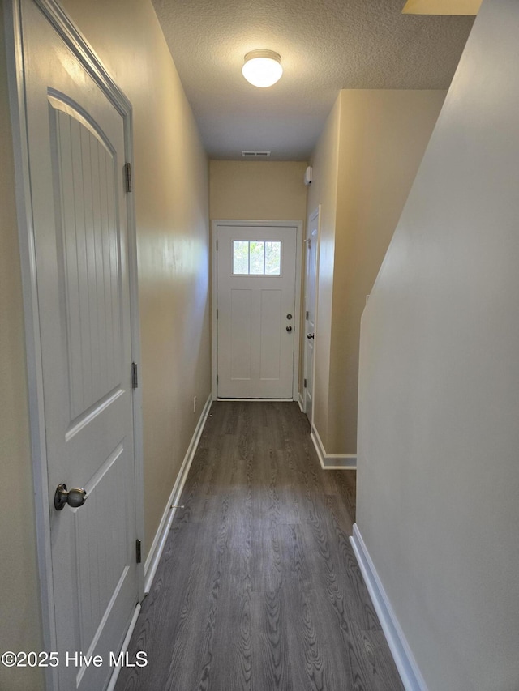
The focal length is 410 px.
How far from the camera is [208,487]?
2814mm

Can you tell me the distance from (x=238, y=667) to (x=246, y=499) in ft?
3.87

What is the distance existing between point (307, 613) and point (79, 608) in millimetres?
1012

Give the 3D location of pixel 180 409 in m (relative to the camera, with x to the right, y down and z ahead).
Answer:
(-0.53, 0.43, 2.79)

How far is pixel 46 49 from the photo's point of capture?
924 millimetres

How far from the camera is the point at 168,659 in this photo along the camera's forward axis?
1.52 meters

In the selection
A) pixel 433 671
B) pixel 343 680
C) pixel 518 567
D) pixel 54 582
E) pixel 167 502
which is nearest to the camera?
pixel 518 567

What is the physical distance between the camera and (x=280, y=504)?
8.57ft

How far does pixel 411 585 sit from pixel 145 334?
4.58 ft

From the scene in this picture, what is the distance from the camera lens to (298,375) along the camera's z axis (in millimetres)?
4840

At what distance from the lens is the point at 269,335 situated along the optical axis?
4766 mm

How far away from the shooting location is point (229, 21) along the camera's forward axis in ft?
6.72

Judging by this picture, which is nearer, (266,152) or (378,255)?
(378,255)

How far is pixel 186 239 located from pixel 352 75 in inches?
60.0

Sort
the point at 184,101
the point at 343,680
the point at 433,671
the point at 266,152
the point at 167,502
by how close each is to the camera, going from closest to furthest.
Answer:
the point at 433,671
the point at 343,680
the point at 167,502
the point at 184,101
the point at 266,152

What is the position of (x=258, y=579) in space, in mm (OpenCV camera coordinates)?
(-6, 1102, 1939)

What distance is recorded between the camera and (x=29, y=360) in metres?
0.87

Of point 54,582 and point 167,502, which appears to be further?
point 167,502

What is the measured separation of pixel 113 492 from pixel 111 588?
33 cm

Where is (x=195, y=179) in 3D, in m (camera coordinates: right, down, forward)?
(-0.53, -1.37, 3.40)

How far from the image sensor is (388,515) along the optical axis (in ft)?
5.41

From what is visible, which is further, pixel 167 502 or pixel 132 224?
pixel 167 502

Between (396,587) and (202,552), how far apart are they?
39.7 inches
